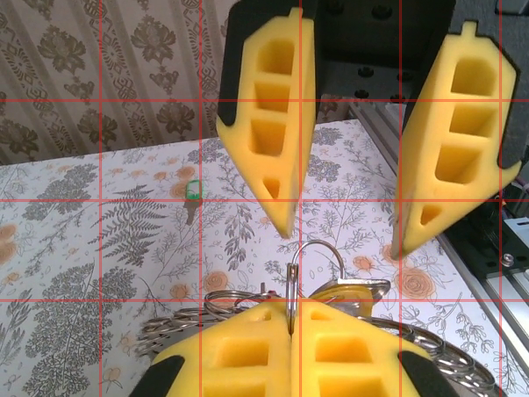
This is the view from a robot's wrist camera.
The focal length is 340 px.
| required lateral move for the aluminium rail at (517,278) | right |
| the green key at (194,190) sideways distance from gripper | left 13.1 cm |
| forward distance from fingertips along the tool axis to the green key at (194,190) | 37.1 cm |
